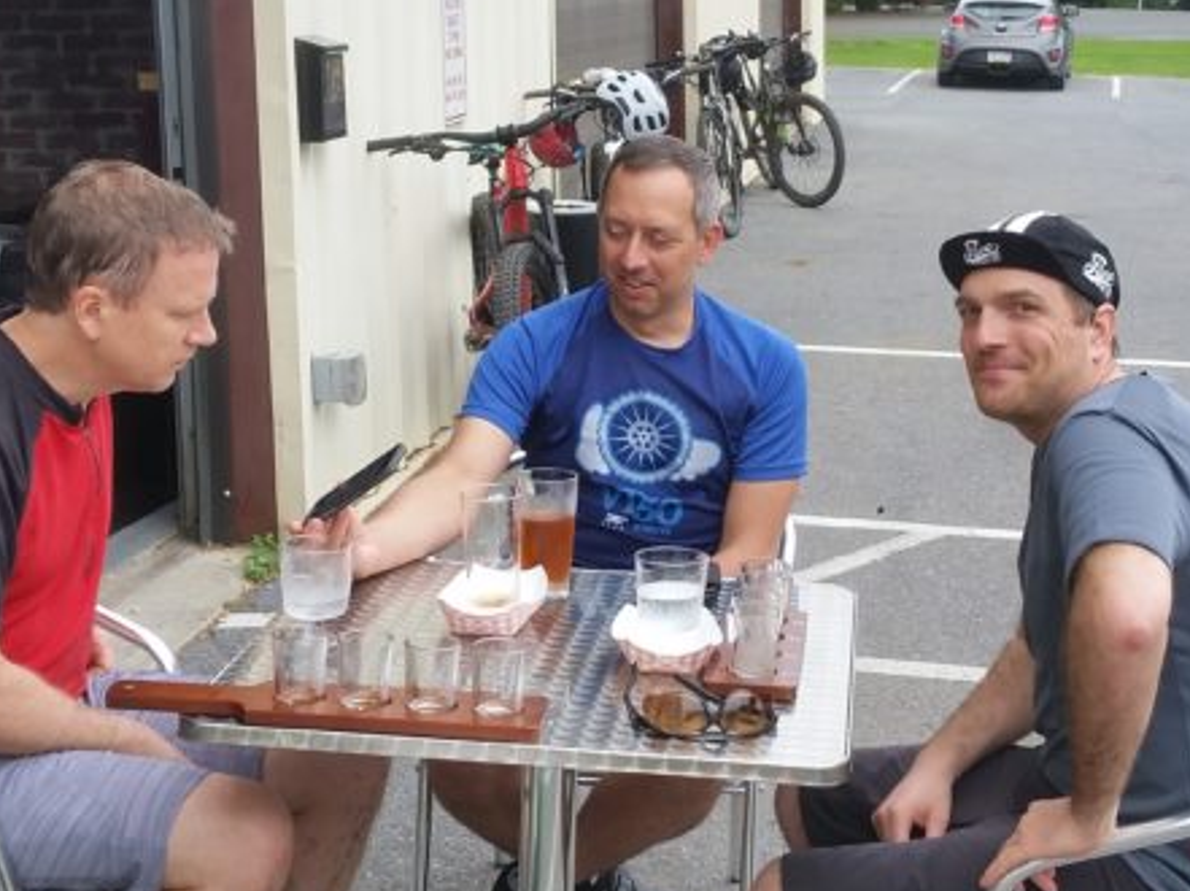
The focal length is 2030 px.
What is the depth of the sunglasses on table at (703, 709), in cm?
242.0
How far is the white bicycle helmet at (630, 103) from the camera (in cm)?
837.1
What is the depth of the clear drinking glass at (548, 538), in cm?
295.1
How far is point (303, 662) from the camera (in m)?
2.469
